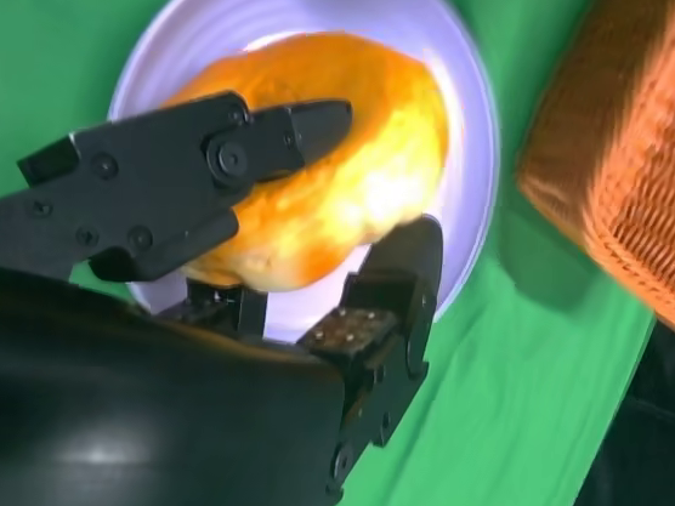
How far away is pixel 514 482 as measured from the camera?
1.261 ft

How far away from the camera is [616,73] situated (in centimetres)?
24.2

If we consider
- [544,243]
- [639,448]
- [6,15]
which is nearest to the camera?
[6,15]

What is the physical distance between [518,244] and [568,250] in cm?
6.0

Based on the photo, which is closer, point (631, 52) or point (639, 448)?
point (631, 52)

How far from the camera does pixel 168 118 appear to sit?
9.8 cm

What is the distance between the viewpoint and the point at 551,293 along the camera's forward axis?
1.165 feet

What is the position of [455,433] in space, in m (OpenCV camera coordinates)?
(0.085, 0.130, 0.332)

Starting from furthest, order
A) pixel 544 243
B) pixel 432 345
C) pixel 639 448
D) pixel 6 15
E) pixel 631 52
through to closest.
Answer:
pixel 639 448 > pixel 544 243 > pixel 432 345 > pixel 631 52 > pixel 6 15

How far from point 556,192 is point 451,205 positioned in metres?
0.059

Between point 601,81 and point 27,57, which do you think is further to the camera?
point 601,81

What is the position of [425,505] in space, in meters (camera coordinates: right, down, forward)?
(0.063, 0.182, 0.332)

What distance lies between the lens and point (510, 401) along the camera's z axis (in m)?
0.358

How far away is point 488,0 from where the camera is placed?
0.264 metres

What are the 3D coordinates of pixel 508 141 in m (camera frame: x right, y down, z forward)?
(0.108, -0.071, 0.297)

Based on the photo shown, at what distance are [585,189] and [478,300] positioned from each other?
10.8 cm

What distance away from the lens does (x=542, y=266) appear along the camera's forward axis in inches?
13.48

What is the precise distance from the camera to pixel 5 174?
17.1 centimetres

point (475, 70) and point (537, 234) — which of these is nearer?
point (475, 70)

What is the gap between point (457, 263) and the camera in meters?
0.284

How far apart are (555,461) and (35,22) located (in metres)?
0.469

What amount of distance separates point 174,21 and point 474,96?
0.154 meters

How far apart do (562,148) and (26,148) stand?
0.258m
